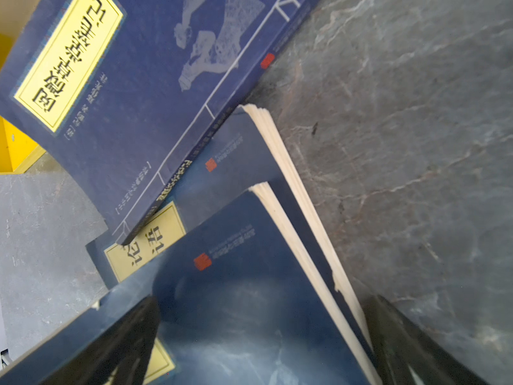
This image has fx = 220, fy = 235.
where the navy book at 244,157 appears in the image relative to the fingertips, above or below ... above
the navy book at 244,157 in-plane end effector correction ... 0.3 inches to the left / 2.1 inches up
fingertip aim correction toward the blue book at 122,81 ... 3.2 inches to the left / 3.2 inches up
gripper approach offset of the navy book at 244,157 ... 1.3 inches
